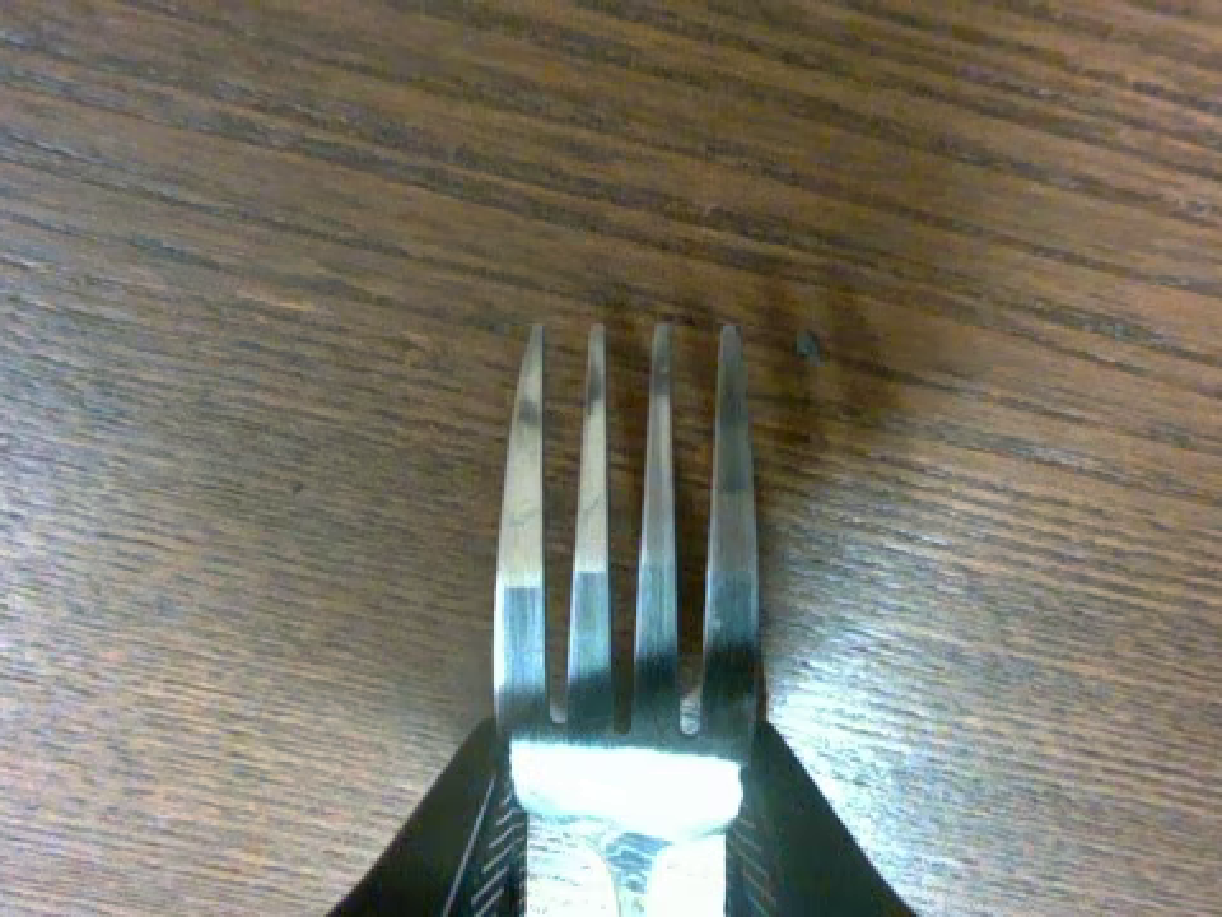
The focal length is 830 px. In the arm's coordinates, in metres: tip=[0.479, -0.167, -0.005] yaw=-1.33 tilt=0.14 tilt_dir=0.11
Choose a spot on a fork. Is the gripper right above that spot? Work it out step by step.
Fork: at (635, 793)
Where the gripper would land: (617, 758)
Gap right in the picture: about 0.002 m
Gap up in the picture: about 0.000 m
Picture right, in the arm's axes = (cos(yaw), sin(yaw)) = (cos(-1.33), sin(-1.33)) = (0.238, -0.971)
Picture up, in the arm's axes = (-sin(yaw), cos(yaw)) = (0.971, 0.238)
Move = gap right * picture right + gap up * picture up = 0.002 * (0.238, -0.971) + 0.000 * (0.971, 0.238) = (0.000, -0.002) m
Target = tip + move = (0.479, -0.167) + (0.000, -0.002) = (0.479, -0.169) m
Length of the move = sqrt(0.000^2 + (-0.002)^2) = 0.002 m
Lined up (within 0.02 m)? 0.002 < 0.02, so yes
